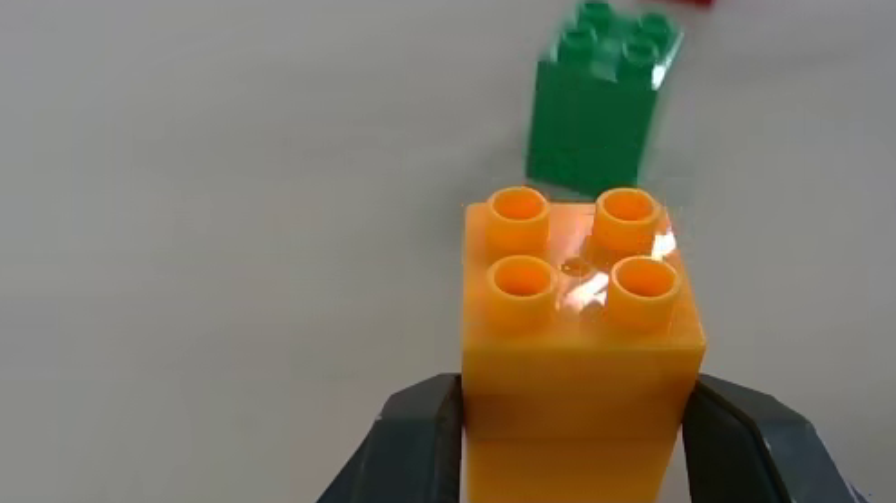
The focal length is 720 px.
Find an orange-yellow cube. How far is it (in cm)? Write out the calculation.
Location: (581, 348)
Endpoints: (462, 346), (705, 346)
Apparent size = 705 - 462 = 243 px
Real size ≈ 3.1 cm
Depth = focal length · real size / apparent size = 720 · 3.1 / 243 = 9.2 cm
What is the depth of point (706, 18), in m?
0.26
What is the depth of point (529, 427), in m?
0.10
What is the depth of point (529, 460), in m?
0.10
